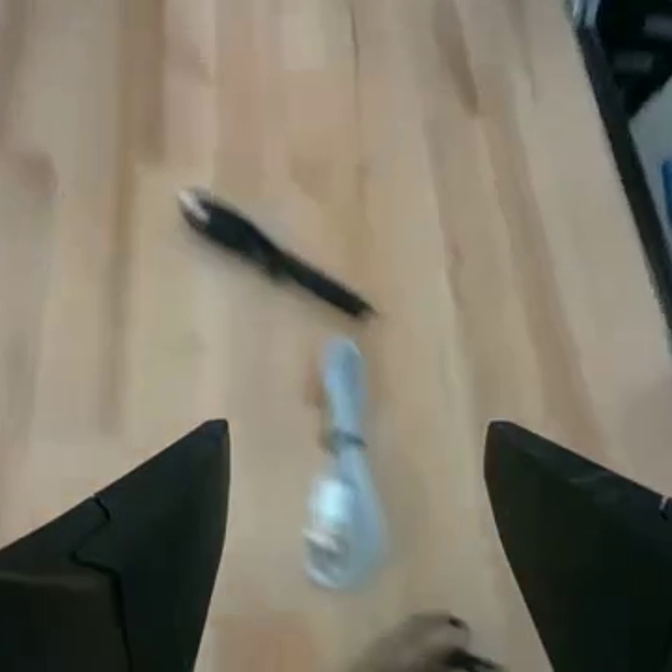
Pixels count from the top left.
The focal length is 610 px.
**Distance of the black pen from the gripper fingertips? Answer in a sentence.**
I estimate 27.0 centimeters.

